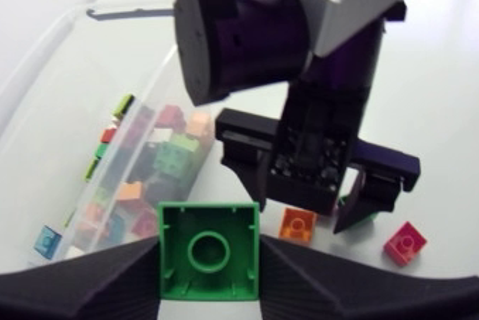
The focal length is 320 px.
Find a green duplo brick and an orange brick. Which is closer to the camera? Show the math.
Green duplo brick: at (208, 231), depth ≈ 10.6 cm
Orange brick: at (298, 221), depth ≈ 29.6 cm
Depths: 10.6 < 29.6
Closer to the camera: green duplo brick
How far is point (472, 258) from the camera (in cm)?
23.8
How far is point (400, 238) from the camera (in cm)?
26.2
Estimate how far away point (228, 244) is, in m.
0.106
